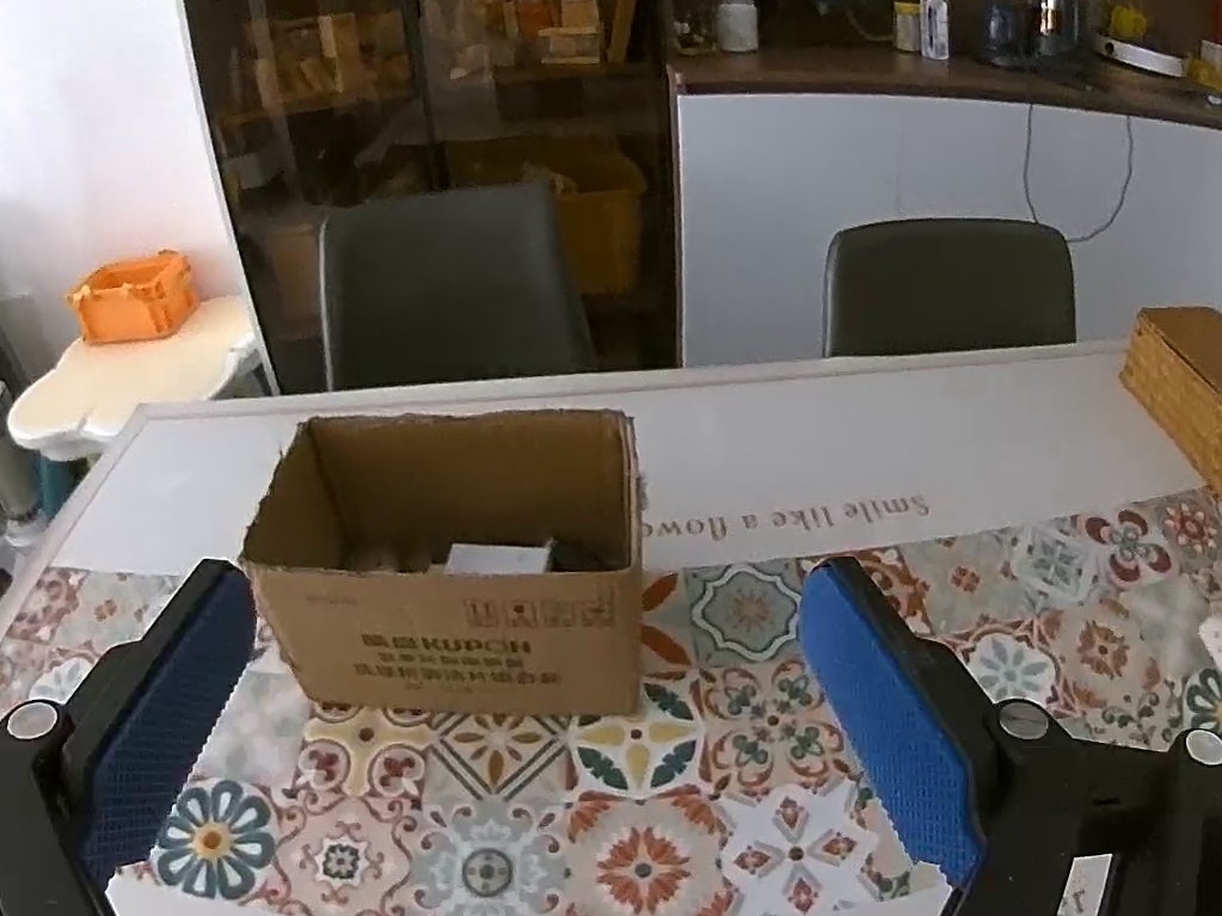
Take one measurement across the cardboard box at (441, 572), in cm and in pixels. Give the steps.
Real span: about 20.3 cm
Edge pixels: (439, 417), (443, 709)
Span in the image = sqrt((443 - 439)^2 + (709 - 417)^2) = 292 px
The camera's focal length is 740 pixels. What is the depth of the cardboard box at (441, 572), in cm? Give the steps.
Distance = focal length * real span / span in the image = 740 * 20.3 / 292 = 51.4 cm
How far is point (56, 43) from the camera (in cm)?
147.1
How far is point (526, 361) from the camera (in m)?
1.126
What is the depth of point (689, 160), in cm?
113.5
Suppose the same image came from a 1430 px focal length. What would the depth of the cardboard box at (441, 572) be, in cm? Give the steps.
Distance = focal length * real span / span in the image = 1430 * 20.3 / 292 = 99.4 cm
